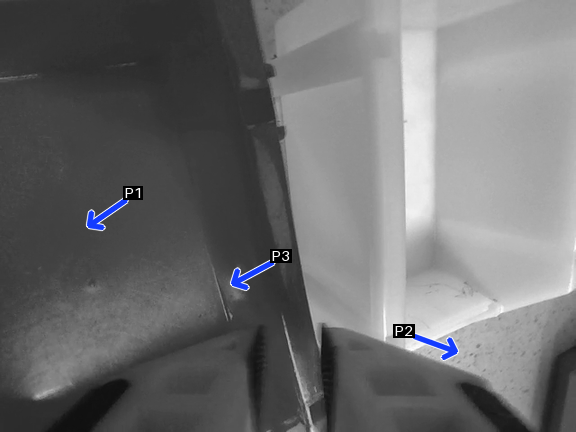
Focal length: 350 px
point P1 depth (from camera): 5.1 inches
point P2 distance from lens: 10.3 inches
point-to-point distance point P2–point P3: 8.1 inches
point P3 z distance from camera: 5.5 inches
